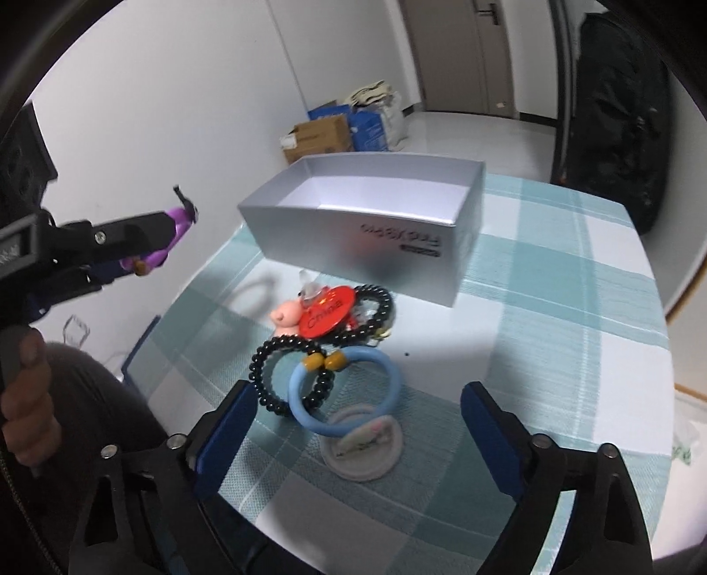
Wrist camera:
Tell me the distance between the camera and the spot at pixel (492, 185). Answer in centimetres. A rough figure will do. 25 centimeters
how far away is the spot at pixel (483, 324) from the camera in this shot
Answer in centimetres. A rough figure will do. 16 centimeters
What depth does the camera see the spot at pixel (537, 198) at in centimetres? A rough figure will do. 22 centimeters
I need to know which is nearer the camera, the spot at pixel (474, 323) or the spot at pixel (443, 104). the spot at pixel (474, 323)
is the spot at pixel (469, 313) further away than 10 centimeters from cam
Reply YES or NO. YES
